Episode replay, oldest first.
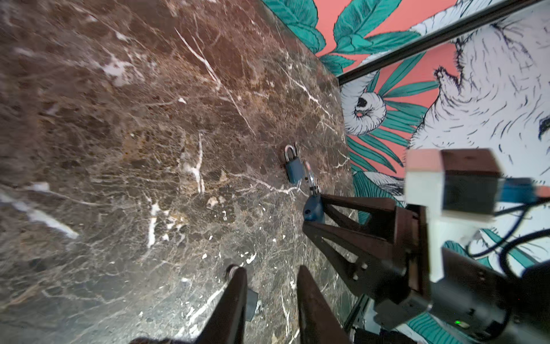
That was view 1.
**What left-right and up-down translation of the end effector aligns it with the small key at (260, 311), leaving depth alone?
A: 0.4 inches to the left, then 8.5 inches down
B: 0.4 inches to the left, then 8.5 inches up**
A

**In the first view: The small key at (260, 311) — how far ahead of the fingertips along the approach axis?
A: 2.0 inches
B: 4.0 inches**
B

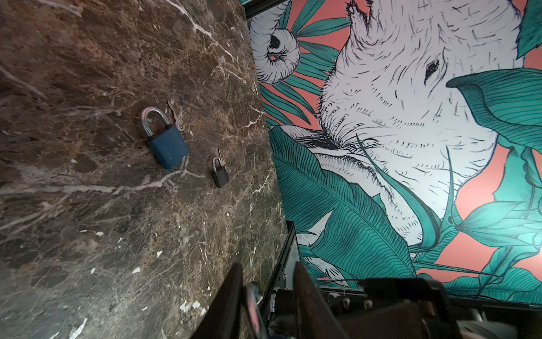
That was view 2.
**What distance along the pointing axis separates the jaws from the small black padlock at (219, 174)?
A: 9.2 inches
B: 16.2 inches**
A

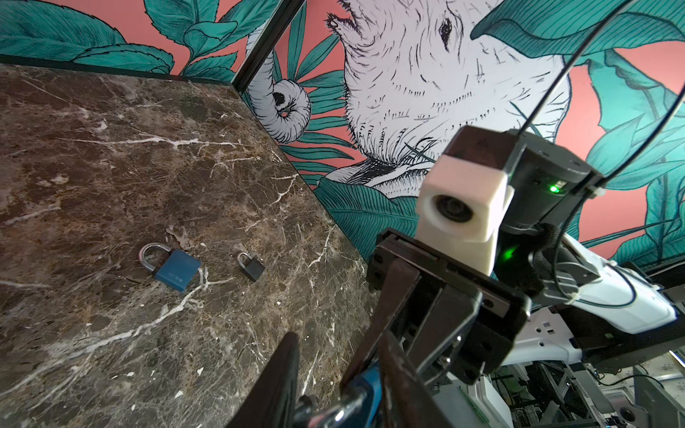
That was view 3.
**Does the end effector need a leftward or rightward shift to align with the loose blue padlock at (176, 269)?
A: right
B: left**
B

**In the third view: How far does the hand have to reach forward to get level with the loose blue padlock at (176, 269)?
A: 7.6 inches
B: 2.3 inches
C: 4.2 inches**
A

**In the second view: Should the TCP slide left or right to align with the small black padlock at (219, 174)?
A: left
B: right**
A

